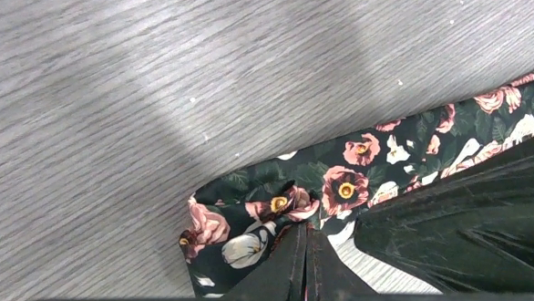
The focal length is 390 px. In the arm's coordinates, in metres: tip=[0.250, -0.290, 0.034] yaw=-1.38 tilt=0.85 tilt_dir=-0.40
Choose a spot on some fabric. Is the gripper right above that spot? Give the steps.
Fabric: pixel (325, 181)
Where the gripper would land: (276, 220)
Gap right in the picture ≈ 0.018 m
Gap up in the picture ≈ 0.017 m
Picture right, in the arm's axes = (cos(yaw), sin(yaw)) = (cos(-1.38), sin(-1.38)) = (0.190, -0.982)
Picture up, in the arm's axes = (-sin(yaw), cos(yaw)) = (0.982, 0.190)
Move = gap right × picture right + gap up × picture up = 0.018 × (0.190, -0.982) + 0.017 × (0.982, 0.190) = (0.020, -0.014) m
New position = tip + move = (0.250, -0.290) + (0.020, -0.014) = (0.270, -0.304) m
Length of the move = √(0.020² + (-0.014)²) = 0.024 m
Lined up (within 0.02 m)? 0.024 ≥ 0.02, so no
